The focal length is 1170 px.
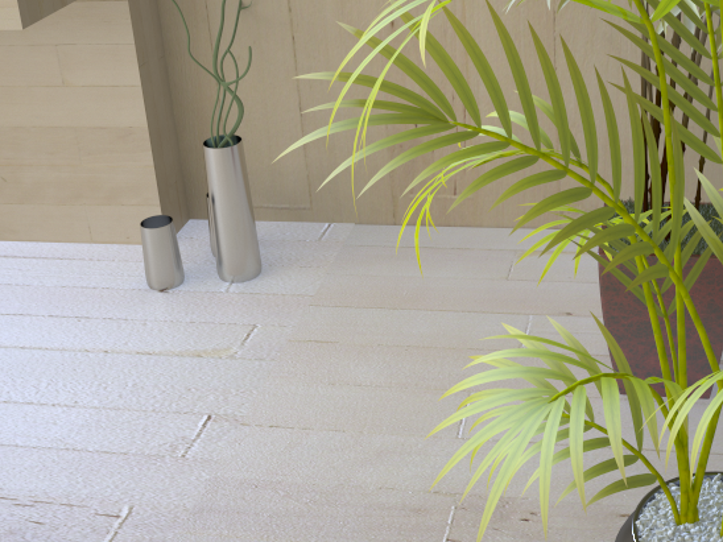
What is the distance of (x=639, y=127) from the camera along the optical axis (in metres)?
1.09

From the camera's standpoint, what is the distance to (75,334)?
2249mm

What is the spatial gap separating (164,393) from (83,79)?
0.75 meters

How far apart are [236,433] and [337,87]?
0.84 meters

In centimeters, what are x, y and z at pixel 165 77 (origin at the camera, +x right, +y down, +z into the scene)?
(-42, -42, 251)

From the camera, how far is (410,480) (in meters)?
1.76

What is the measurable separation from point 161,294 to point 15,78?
0.57 metres

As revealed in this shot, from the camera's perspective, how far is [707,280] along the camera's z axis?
5.72ft

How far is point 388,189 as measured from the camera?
2522 mm

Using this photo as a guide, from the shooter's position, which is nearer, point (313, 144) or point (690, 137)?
point (690, 137)

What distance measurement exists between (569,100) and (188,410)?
0.97 meters

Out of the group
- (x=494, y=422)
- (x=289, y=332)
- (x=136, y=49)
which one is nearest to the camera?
(x=494, y=422)

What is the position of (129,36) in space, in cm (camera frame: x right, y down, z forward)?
(-47, -47, 235)

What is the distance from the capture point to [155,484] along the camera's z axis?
182 centimetres

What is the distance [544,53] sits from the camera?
1075mm

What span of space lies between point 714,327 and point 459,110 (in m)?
0.81

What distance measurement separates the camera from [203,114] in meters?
2.54

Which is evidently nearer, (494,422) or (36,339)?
(494,422)

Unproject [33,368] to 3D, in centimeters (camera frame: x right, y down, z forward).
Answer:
(-58, 17, 215)

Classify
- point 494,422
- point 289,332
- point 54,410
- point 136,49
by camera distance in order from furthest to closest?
point 136,49 → point 289,332 → point 54,410 → point 494,422

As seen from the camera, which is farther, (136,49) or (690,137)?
(136,49)

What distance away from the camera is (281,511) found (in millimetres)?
1731

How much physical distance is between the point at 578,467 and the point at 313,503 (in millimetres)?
747
